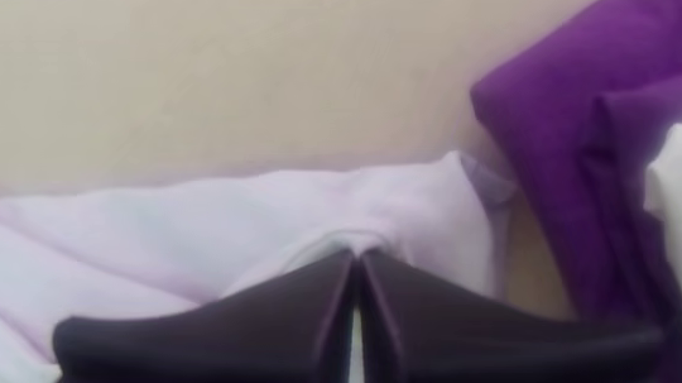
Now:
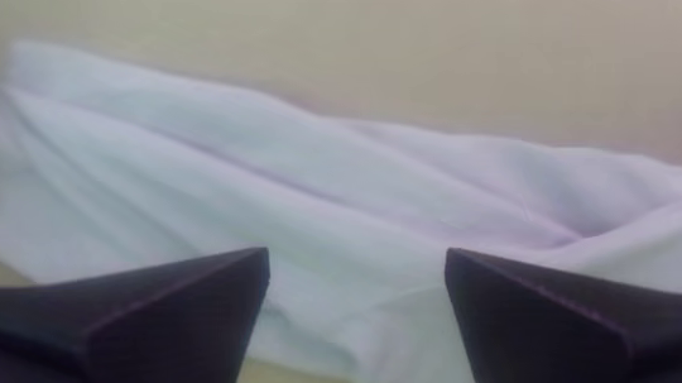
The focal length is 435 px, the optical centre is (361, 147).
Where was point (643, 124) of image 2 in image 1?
[302, 118]
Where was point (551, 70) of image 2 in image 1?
[164, 84]
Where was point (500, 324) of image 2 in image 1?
on the gripper
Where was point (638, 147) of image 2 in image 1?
[299, 153]
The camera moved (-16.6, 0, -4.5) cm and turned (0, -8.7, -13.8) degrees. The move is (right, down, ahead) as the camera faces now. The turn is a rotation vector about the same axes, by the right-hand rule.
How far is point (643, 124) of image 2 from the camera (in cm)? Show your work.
In image 1: (302, 118)
Lens distortion: too large to triangulate
Depth by eye: about 22.4 cm
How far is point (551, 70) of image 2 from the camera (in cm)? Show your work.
In image 1: (164, 84)
Lens distortion: too large to triangulate
Depth by eye: about 23.9 cm
